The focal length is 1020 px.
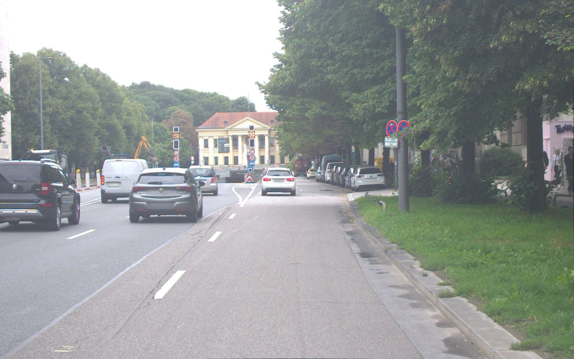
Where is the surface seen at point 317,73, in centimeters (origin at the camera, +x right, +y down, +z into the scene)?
(103, -329, 3305)

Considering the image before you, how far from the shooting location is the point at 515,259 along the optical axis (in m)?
13.6

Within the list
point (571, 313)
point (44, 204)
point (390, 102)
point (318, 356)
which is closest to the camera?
point (318, 356)

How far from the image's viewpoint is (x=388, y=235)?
67.8 feet

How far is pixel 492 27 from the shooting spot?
60.0 ft

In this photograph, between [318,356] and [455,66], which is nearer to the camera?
[318,356]

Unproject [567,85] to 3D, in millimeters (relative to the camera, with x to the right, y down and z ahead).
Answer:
(3932, -1250, 14259)

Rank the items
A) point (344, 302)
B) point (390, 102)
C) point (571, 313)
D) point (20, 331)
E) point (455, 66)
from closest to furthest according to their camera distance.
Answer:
point (571, 313)
point (20, 331)
point (344, 302)
point (455, 66)
point (390, 102)

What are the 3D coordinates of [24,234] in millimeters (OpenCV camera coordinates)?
(-5813, 1297, 22902)

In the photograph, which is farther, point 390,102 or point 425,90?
point 390,102

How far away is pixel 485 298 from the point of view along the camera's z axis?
10.5 m

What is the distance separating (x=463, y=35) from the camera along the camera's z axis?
15.8 meters

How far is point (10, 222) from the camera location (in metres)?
22.7

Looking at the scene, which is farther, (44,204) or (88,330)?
(44,204)

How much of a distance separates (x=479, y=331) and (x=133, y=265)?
770 cm

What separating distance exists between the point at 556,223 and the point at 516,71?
12.1 ft

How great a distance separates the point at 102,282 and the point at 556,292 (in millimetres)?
6058

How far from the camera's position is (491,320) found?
941cm

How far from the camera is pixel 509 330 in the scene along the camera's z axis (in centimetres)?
885

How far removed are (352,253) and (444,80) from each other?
4500mm

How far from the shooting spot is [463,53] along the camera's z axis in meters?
15.8

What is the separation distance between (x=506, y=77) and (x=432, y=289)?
5.13 metres

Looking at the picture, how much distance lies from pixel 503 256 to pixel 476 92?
14.7ft
